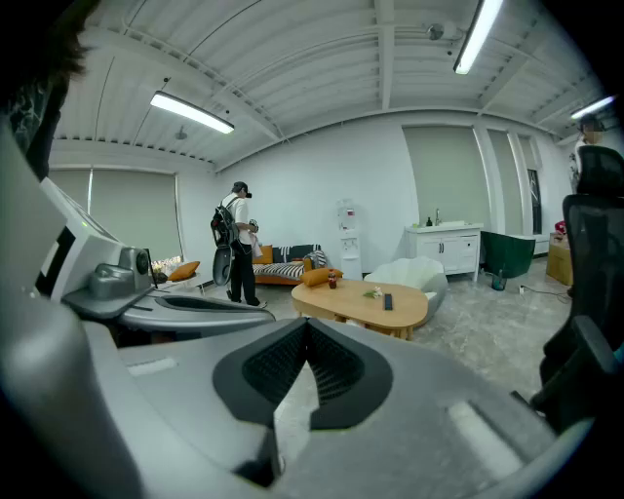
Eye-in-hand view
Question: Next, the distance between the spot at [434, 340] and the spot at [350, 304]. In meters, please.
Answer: 0.80

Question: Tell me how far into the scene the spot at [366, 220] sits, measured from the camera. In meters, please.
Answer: 2.20

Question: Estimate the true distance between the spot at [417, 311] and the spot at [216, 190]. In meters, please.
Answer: 4.11

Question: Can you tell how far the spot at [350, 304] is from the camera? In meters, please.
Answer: 0.85

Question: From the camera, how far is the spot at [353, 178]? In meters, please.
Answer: 2.15

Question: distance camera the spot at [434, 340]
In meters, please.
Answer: 0.81

